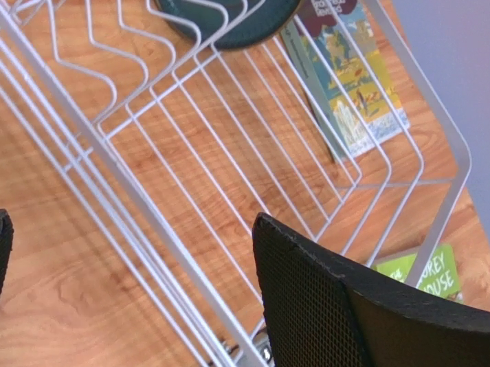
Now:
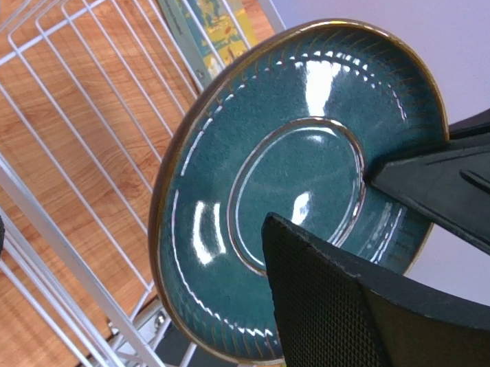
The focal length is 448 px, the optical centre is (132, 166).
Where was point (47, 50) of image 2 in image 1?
[181, 95]
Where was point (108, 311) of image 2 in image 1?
[228, 325]
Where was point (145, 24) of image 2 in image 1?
[273, 68]
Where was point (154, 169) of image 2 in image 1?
[277, 202]
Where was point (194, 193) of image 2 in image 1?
hidden
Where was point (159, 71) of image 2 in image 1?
[286, 112]
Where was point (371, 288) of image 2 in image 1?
on the gripper
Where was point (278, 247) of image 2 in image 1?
on the gripper
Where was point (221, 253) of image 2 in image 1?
hidden
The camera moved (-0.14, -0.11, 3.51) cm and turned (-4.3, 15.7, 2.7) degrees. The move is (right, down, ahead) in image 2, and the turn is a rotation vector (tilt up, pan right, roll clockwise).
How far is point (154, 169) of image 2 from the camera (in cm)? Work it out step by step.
In image 1: (277, 202)
Lens distortion: small
Without the rotation = (277, 202) rotated by (4.3, -15.7, -2.7) degrees = (150, 163)
Parallax in y = 163 - 169 = -6 px, too small to triangulate
Depth ~ 40.3 cm
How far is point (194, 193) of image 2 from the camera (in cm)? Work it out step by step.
In image 1: hidden, so can't triangulate
Depth ~ 15.4 cm
